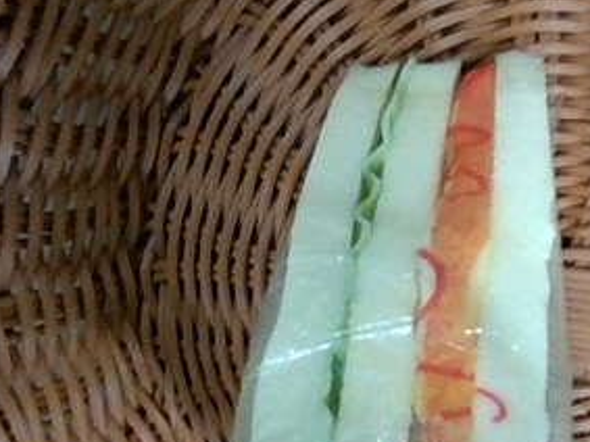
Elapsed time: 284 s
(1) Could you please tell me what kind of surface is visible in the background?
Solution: Brown woven wicker
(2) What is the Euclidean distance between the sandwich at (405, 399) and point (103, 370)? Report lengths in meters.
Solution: 0.114 m
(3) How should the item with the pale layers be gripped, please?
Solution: Gently, without squashing it
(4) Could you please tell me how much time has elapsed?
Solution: 284 s
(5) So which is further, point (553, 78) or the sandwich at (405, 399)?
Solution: Point (553, 78)
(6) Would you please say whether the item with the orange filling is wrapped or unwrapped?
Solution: It is wrapped in clear plastic.
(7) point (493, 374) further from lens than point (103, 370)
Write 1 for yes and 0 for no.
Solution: 0
